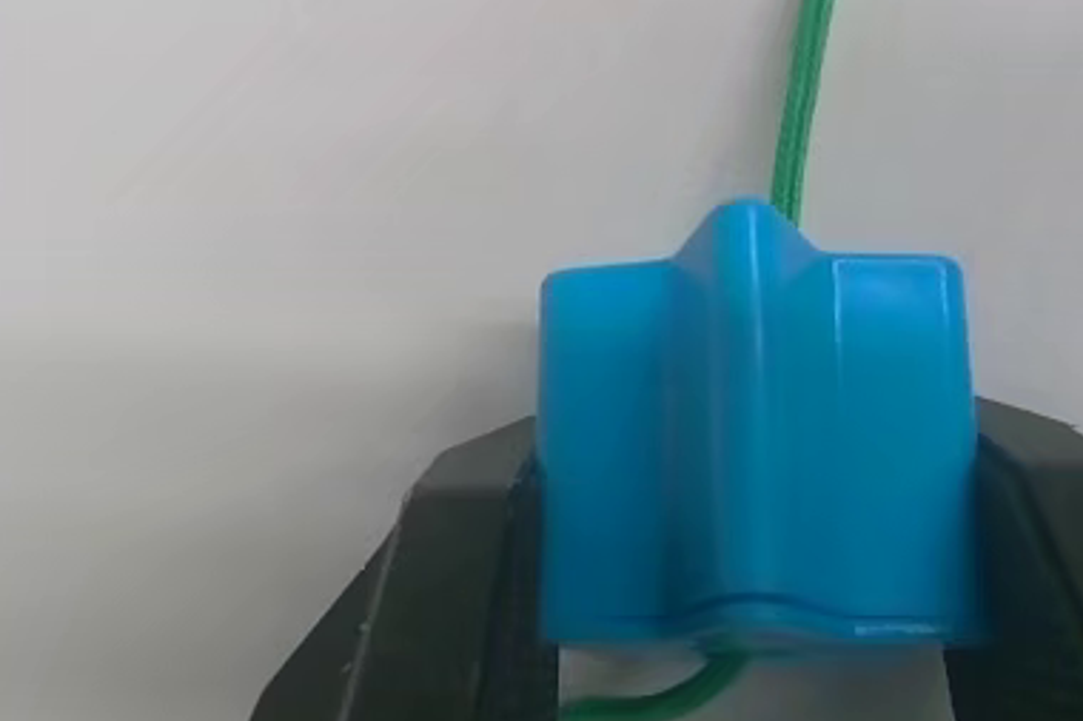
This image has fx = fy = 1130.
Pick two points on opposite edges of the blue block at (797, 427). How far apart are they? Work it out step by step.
Real size ≈ 3.2 cm
Opposite edges: (540, 427), (976, 427)
Size in the image = 976 − 540 = 436 px
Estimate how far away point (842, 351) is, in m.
0.080
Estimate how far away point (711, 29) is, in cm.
11.8
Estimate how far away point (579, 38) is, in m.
0.119
